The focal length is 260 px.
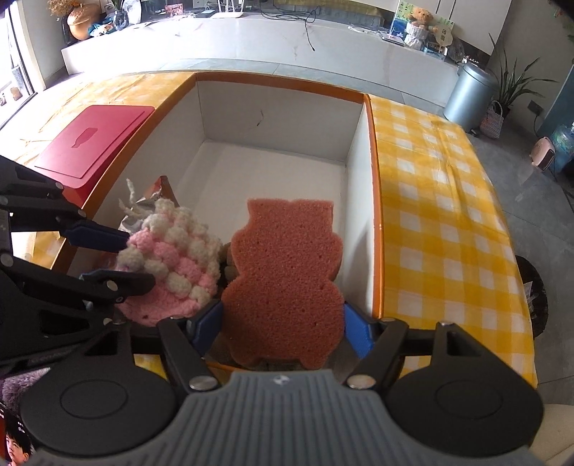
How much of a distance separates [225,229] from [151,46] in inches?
75.57

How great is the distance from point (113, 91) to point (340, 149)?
57.3 cm

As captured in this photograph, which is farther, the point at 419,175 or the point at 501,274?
the point at 419,175

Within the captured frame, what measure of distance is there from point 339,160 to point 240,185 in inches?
5.59

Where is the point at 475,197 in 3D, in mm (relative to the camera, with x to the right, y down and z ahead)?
(340, -78, 382)

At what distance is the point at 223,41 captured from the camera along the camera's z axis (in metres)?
1.316

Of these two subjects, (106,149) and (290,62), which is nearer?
(106,149)

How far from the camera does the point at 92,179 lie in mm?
193

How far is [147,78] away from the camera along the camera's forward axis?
515 millimetres

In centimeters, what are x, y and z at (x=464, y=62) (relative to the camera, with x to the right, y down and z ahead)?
(115.8, -114.7, 112.2)

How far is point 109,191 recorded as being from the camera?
206mm

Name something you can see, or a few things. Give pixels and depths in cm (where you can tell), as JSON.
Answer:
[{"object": "box floor", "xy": [269, 168], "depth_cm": 35.0}, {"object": "yellow checked tablecloth", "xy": [441, 200], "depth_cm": 36.8}, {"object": "bear-shaped pink sponge", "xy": [283, 265]}]

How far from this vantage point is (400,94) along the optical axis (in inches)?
53.47

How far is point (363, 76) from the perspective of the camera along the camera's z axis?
136.8 centimetres

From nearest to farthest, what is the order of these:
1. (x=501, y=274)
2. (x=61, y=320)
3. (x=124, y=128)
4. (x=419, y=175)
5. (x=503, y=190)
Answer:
(x=61, y=320)
(x=124, y=128)
(x=501, y=274)
(x=419, y=175)
(x=503, y=190)

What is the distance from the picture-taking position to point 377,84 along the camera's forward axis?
1.382 m

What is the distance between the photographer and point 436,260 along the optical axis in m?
0.313

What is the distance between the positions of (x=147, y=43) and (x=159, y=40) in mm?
100
